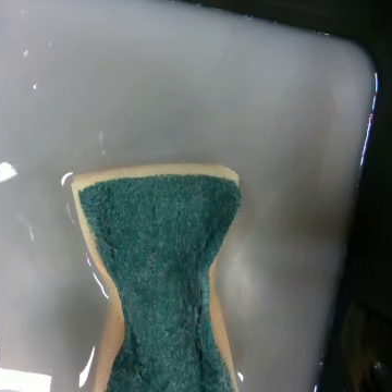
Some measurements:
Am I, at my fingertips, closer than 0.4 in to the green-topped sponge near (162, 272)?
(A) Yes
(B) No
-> B
